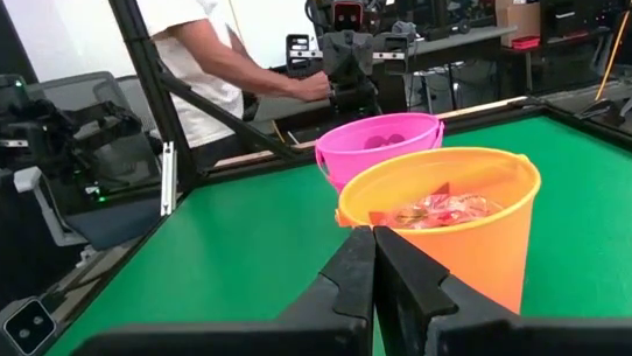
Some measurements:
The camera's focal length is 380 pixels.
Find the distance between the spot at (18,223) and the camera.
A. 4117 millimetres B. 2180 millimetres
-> B
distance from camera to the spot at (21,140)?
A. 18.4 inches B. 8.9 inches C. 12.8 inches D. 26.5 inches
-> D
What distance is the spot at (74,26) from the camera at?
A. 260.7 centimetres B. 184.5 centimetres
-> A
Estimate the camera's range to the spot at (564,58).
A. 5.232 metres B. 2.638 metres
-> B
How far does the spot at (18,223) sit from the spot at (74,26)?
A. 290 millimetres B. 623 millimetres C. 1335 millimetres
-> C
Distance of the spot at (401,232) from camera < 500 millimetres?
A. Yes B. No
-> A
